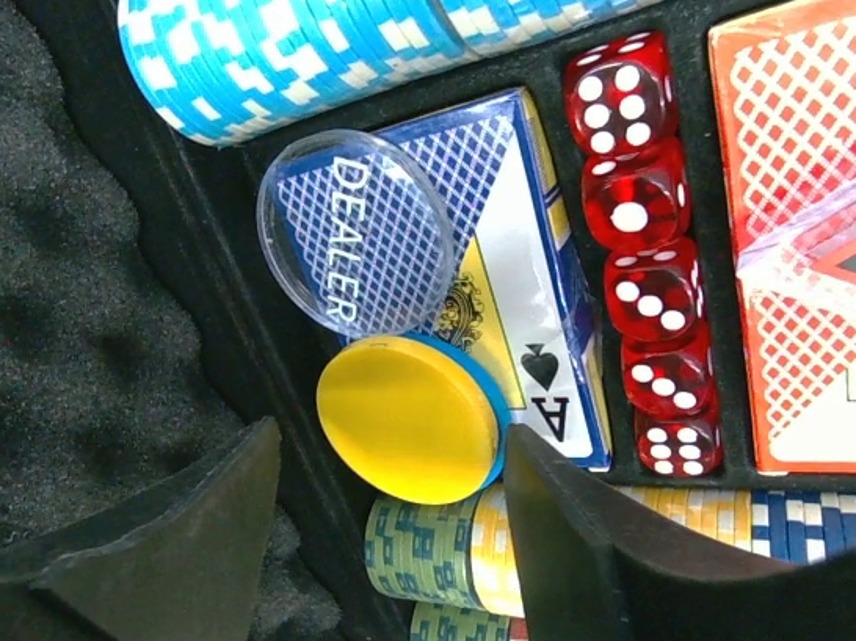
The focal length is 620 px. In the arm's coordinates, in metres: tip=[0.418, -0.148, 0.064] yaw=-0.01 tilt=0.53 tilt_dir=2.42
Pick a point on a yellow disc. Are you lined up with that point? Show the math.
Yellow disc: at (408, 419)
Where the gripper would land: (407, 416)
Offset right in the image ≈ 0.000 m
Offset up in the image ≈ -0.001 m
Image right, in the arm's axes = (cos(yaw), sin(yaw)) = (cos(-0.01), sin(-0.01)) = (1.000, -0.010)
Image up, in the arm's axes = (-sin(yaw), cos(yaw)) = (0.010, 1.000)
Move = offset right * image right + offset up * image up = 0.000 * (1.000, -0.010) + (-0.001) * (0.010, 1.000) = (0.000, -0.001) m
New position = tip + move = (0.418, -0.148) + (0.000, -0.001) = (0.418, -0.149) m
Distance to move = sqrt(0.000^2 + (-0.001)^2) = 0.001 m
Lined up (within 0.02 m)? 0.001 < 0.02, so yes
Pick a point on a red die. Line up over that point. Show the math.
Red die: at (618, 85)
Where the gripper would land: (407, 416)
Offset right in the image ≈ 0.038 m
Offset up in the image ≈ 0.078 m
Image right, in the arm's axes = (cos(yaw), sin(yaw)) = (cos(-0.01), sin(-0.01)) = (1.000, -0.010)
Image up, in the arm's axes = (-sin(yaw), cos(yaw)) = (0.010, 1.000)
Move = offset right * image right + offset up * image up = 0.038 * (1.000, -0.010) + 0.078 * (0.010, 1.000) = (0.039, 0.078) m
New position = tip + move = (0.418, -0.148) + (0.039, 0.078) = (0.457, -0.070) m
Distance to move = sqrt(0.039^2 + 0.078^2) = 0.087 m
Lined up before the move (within 0.02 m)? 0.087 >= 0.02, so no
